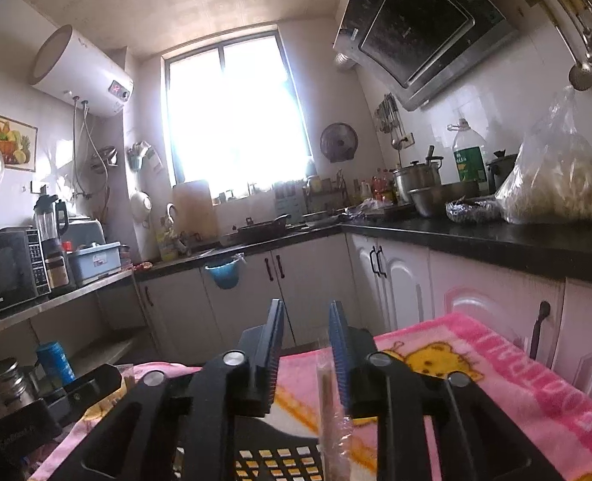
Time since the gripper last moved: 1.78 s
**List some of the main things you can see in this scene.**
There is a window, kitchen cabinets, a dark countertop, pots, a microwave, a plastic bag, a pink patterned cloth and a black gripper.

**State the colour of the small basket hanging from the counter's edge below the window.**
Light blue

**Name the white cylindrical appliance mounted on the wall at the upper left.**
It is a wall-mounted water heater.

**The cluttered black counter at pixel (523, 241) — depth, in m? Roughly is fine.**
around 0.26 m

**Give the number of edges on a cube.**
12 edges

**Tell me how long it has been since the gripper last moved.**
1.78 s

